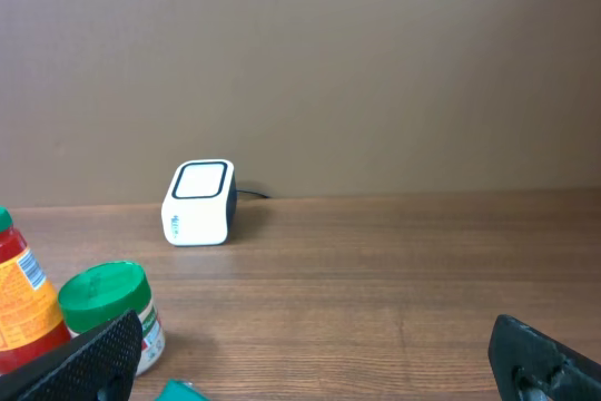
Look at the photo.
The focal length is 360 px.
- Pulling a string tight with the green-lidded jar seen at (108,290) as the anchor and the bottle seen at (9,290) as the far end, which way does it stretch in the image, left or right?
A. right
B. left
- B
- After mirroring the image top-to-bottom, is the bottle seen at (9,290) on the right or left side?
A. left
B. right
- A
